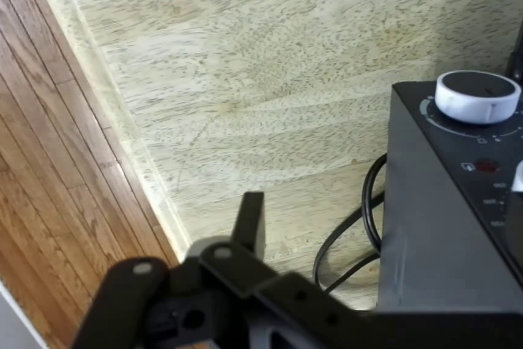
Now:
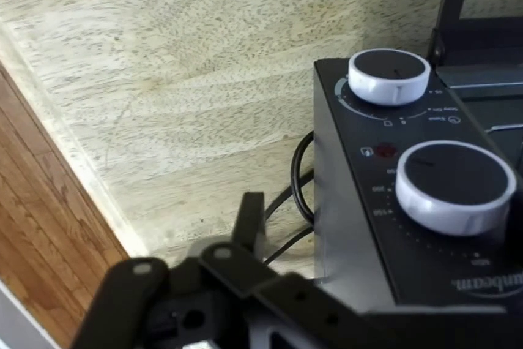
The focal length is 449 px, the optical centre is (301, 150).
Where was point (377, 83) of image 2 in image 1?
[469, 101]
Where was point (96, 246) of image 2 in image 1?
hidden
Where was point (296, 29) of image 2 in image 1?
[372, 54]
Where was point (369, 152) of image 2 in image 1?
[471, 167]
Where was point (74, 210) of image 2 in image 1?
[102, 244]
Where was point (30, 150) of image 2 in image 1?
[64, 183]
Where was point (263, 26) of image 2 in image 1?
[340, 51]
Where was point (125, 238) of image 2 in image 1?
hidden
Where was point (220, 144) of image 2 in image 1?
[290, 167]
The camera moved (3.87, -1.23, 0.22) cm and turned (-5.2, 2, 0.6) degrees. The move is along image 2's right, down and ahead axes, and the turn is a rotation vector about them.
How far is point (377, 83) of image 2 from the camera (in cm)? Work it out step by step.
Same point in image 1: (469, 101)
Lens distortion: small
Without the rotation = (469, 101) rotated by (5.2, -2, -0.6) degrees = (453, 58)
Parallax in x = 453 - 377 = 76 px
Pixels from centre = 453 - 301 = 152 px
Depth = (focal length * move right - pixels from centre * move ahead) / parallax = (449 * 3.87 - 152 * 0.22) / 76 = (1737.63 - 33.44) / 76 = 1704.19 / 76 = 22.4 cm
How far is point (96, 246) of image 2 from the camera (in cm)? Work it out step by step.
Same point in image 1: hidden, so can't triangulate
Depth by eye ≈ 141.8 cm
